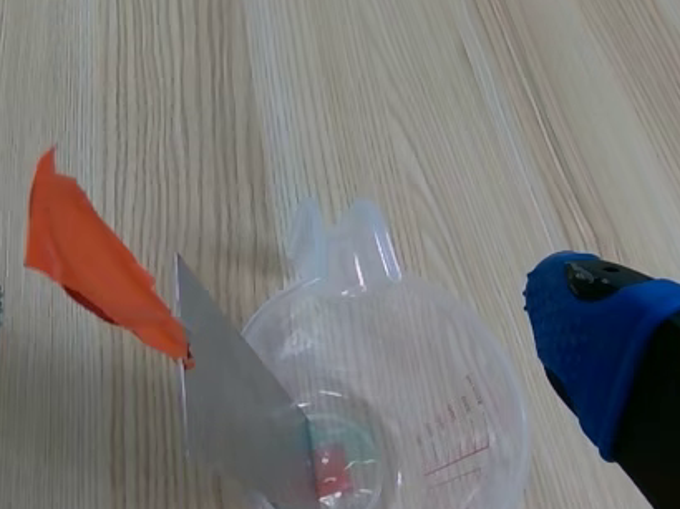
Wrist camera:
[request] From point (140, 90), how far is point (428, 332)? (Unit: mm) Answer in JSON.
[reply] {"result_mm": 211}
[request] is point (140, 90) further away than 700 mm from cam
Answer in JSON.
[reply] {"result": false}
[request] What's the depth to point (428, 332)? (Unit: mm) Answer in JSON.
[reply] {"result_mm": 225}
